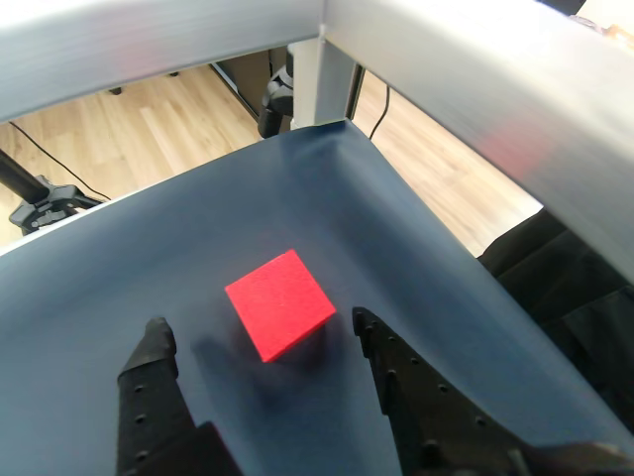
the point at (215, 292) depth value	15.2 centimetres
